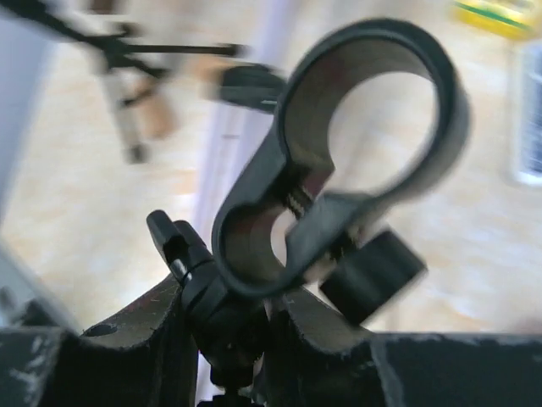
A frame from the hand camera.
The camera depth at the small black mic tripod @ (244,229) is 9.4 cm.
The small black mic tripod @ (244,229) lies at a distance from the point at (229,29) of about 33.1 cm.
From the lens, the point at (268,168) is about 8.5 cm away.
The range from the camera to the point at (448,245) is 27.3 cm.
